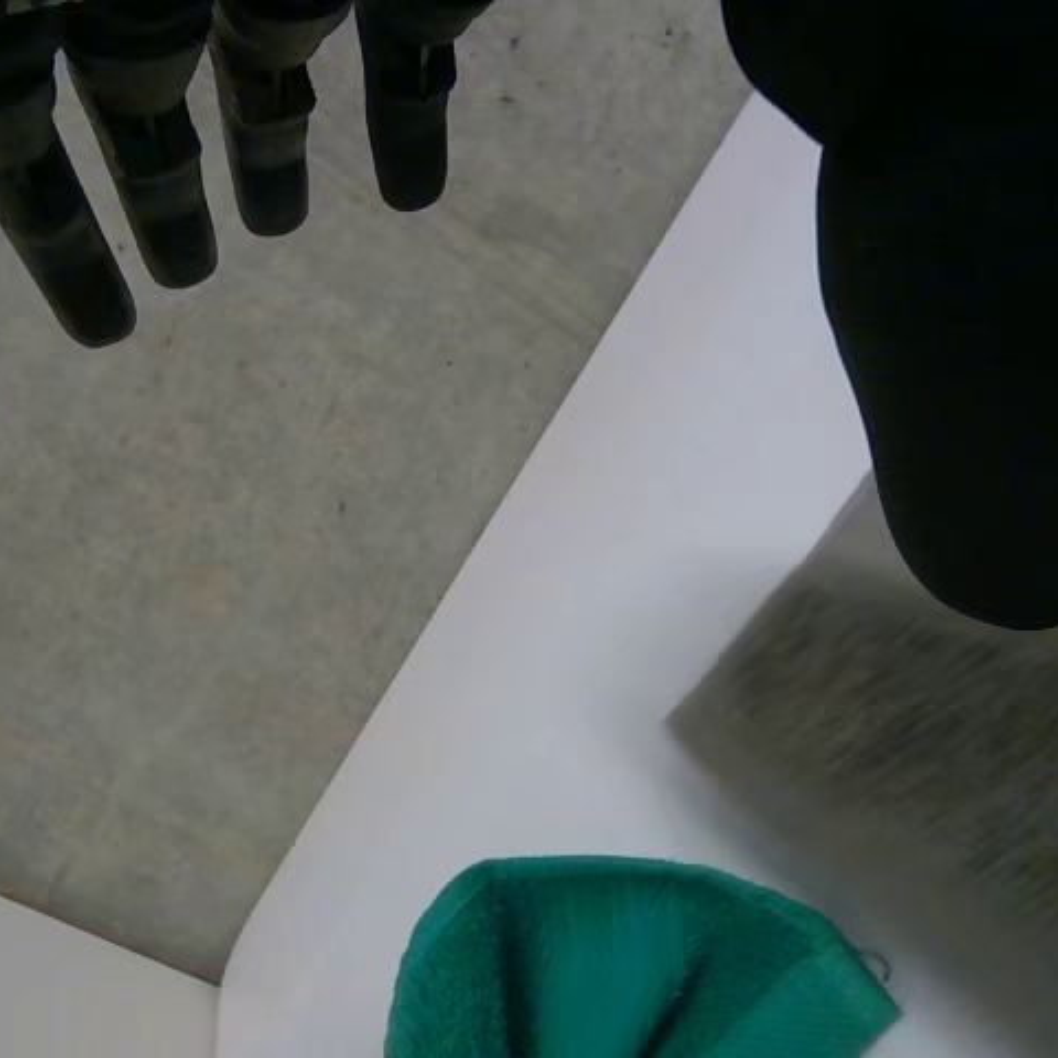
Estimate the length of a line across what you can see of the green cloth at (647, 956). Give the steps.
Physical span ≈ 11.0 cm
Edges: (402, 956), (865, 956)
Apparent span = 865 - 402 = 463 px
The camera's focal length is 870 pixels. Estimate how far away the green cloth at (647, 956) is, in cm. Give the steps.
Distance = focal length * physical span / apparent span = 870 * 11.0 / 463 = 20.7 cm
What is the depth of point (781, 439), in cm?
34.8
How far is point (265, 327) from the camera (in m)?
0.60
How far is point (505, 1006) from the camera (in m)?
0.22
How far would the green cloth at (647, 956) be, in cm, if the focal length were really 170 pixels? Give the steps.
Distance = focal length * physical span / apparent span = 170 * 11.0 / 463 = 4.0 cm
